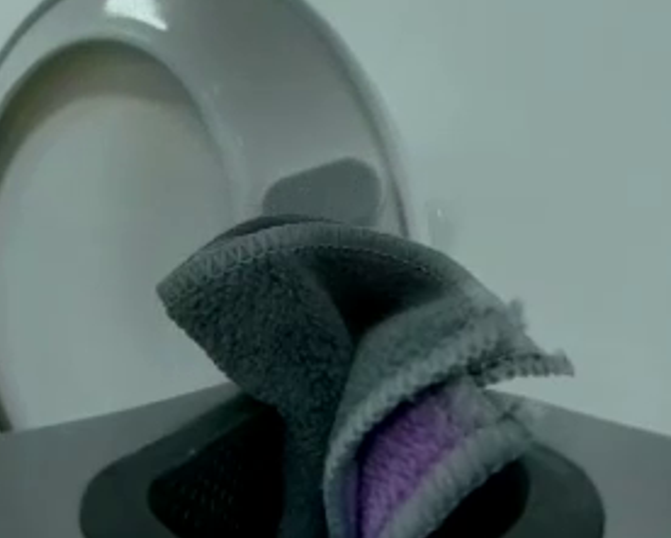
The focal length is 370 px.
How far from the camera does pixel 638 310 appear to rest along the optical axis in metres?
0.294

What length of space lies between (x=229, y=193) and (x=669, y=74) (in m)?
0.386

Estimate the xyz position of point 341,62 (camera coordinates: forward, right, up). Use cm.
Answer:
(11.4, 0.2, 7.2)

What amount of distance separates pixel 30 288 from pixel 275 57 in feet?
0.666

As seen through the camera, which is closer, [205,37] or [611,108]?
[205,37]

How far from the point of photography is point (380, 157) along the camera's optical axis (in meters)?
0.115

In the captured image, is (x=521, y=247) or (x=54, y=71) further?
(x=521, y=247)

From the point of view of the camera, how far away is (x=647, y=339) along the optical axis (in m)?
0.297

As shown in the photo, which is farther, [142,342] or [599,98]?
[599,98]

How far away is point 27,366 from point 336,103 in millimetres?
255

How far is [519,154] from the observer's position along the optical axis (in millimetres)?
295

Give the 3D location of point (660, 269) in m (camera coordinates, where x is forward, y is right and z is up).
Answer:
(0.278, 0.304, -0.013)

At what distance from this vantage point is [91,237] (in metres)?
0.167

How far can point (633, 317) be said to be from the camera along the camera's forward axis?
297 millimetres

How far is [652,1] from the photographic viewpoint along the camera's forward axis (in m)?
0.213

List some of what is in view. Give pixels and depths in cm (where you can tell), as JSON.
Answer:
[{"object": "cloth", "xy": [353, 385]}, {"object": "seat", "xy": [156, 220], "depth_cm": 15.1}]

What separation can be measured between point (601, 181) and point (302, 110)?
0.297 metres

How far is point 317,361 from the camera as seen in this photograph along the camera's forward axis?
0.092 m
